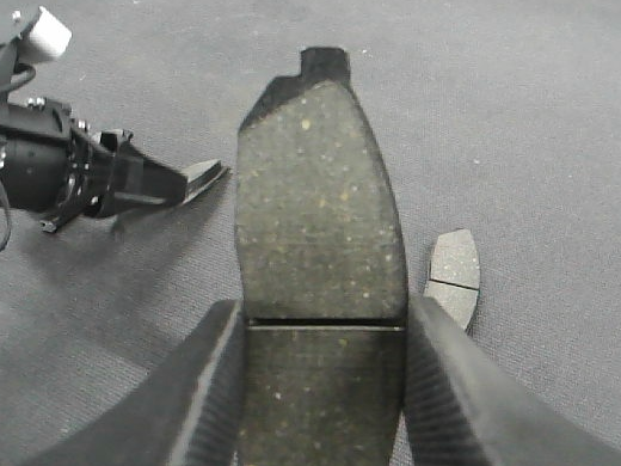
> The point at (327, 96) vs the point at (368, 61), which is nearer the lens?
A) the point at (327, 96) B) the point at (368, 61)
A
> Hey, which is nearer the camera, the point at (256, 67) or the point at (159, 241)?
A) the point at (256, 67) B) the point at (159, 241)
B
> Which one is closer to the lens, the point at (8, 422) or the point at (274, 75), in this image?
A) the point at (8, 422) B) the point at (274, 75)
A
> i need the depth for the point at (170, 126)
A) 2388 mm B) 531 mm C) 1446 mm D) 876 mm
B
> Distance from the point at (8, 422) to the point at (256, 67)?
A) 365 mm B) 260 mm C) 184 mm
A
